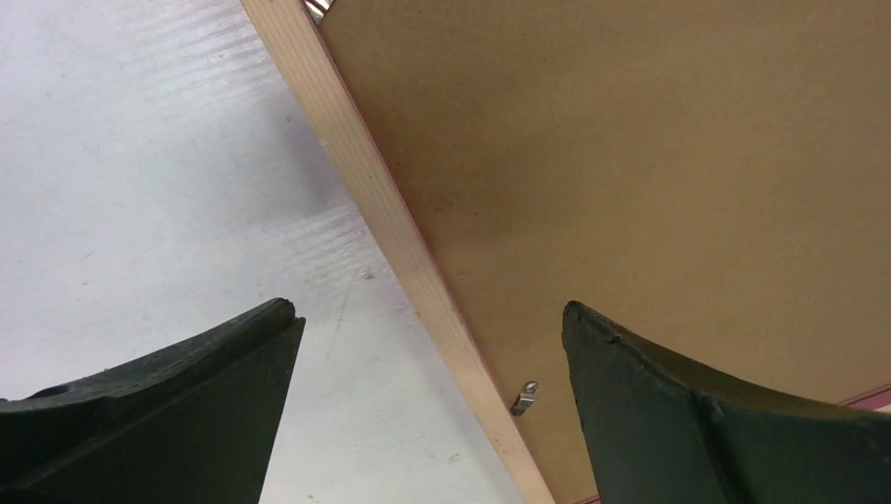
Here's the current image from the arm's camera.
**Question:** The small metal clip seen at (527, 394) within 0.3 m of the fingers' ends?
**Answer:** yes

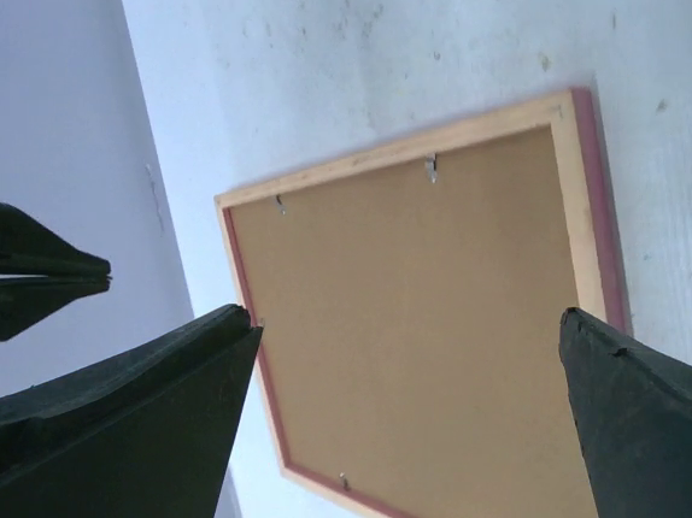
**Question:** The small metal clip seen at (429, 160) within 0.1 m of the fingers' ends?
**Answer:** no

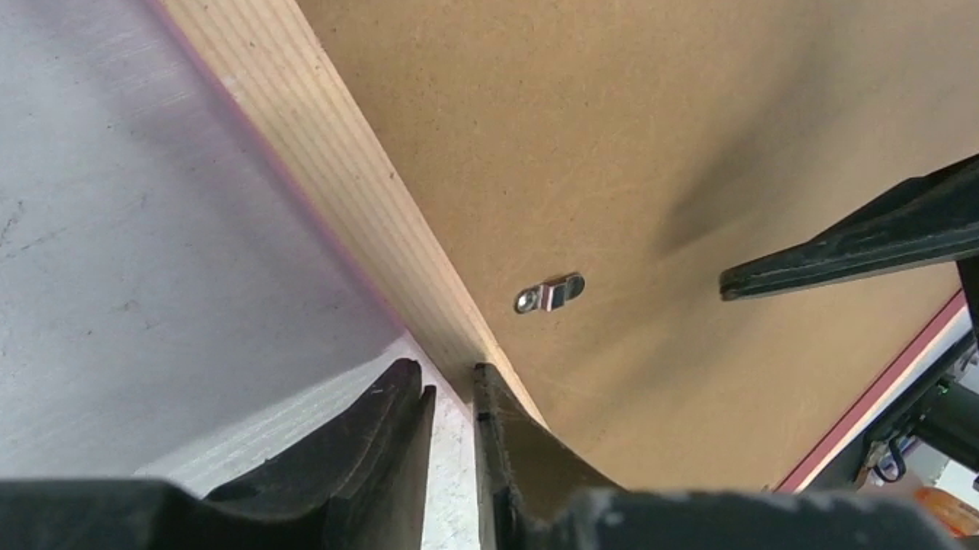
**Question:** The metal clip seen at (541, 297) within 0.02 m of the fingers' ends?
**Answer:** no

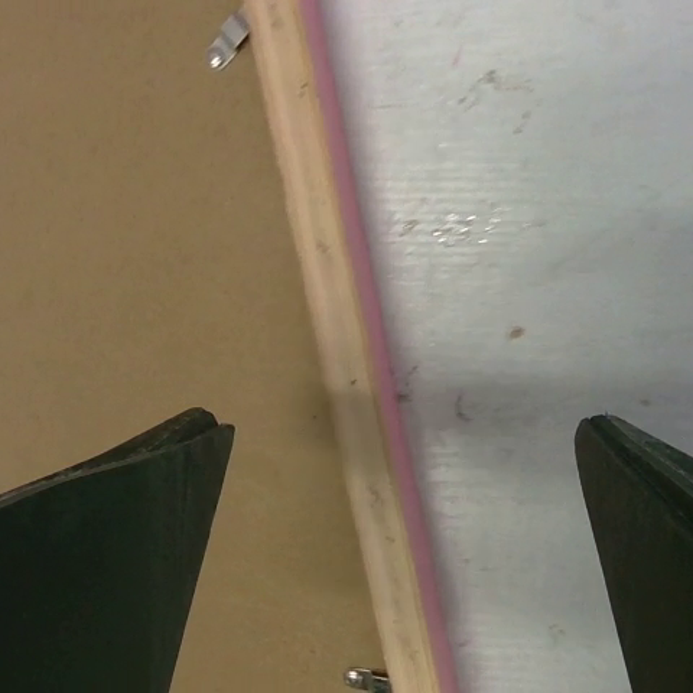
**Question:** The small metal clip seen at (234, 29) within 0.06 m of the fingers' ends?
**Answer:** no

